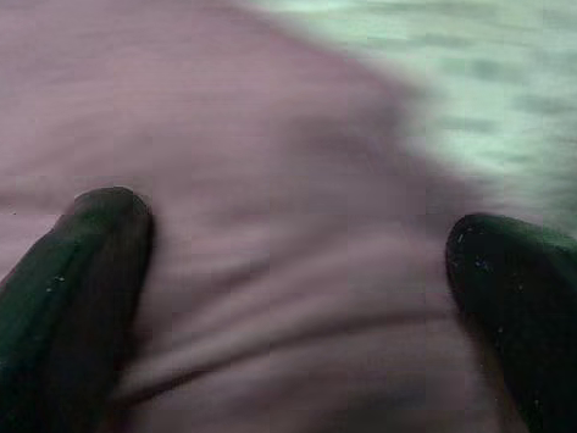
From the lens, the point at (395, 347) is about 9 cm away.
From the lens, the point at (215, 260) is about 9 cm away.
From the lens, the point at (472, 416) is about 9 cm away.
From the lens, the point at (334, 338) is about 9 cm away.
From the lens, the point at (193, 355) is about 9 cm away.
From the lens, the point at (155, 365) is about 9 cm away.
